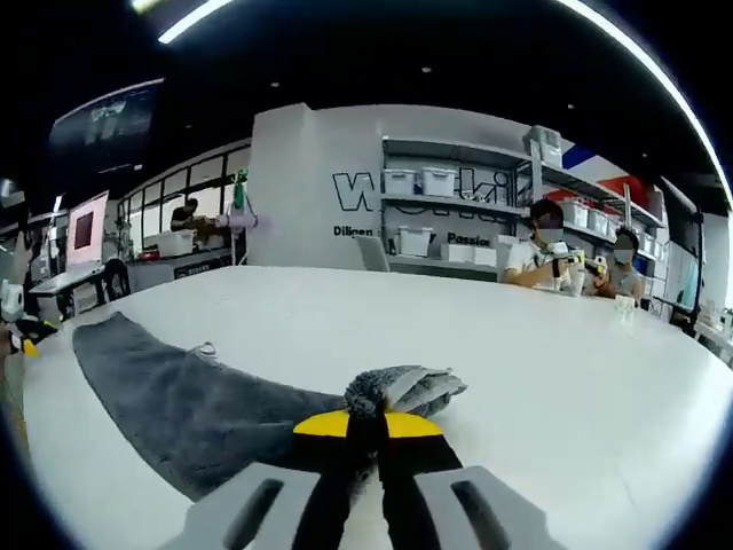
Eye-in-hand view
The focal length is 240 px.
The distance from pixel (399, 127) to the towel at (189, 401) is 3.00 m.
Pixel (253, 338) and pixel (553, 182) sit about 3.21 m from each other.
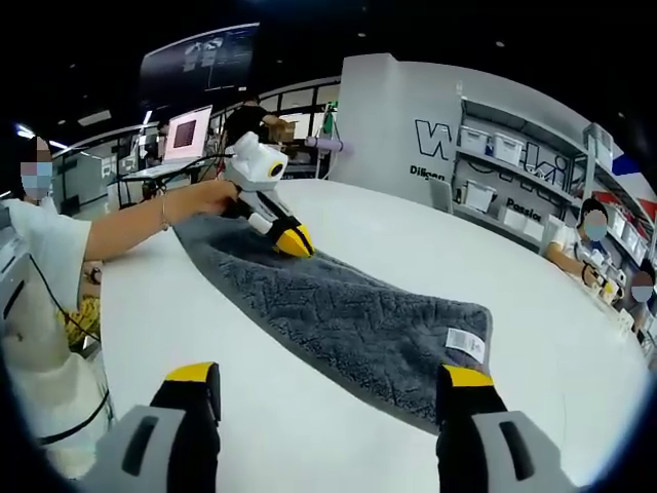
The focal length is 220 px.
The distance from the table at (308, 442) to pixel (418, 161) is 2.82 m.
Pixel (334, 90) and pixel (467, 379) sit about 4.29 m from each other.
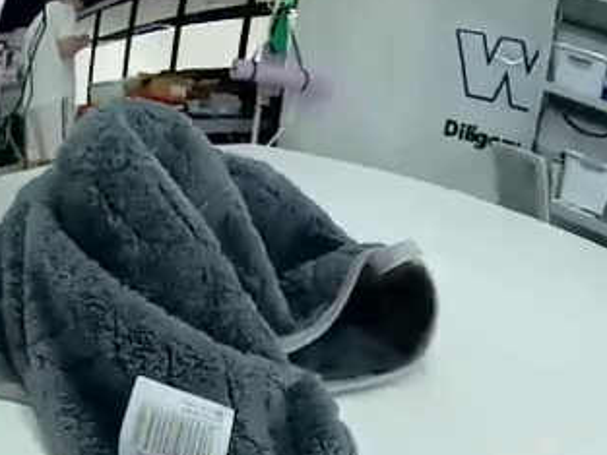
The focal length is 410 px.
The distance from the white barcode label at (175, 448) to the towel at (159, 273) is 0.06 m.
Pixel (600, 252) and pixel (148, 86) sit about 2.47 m from each other.
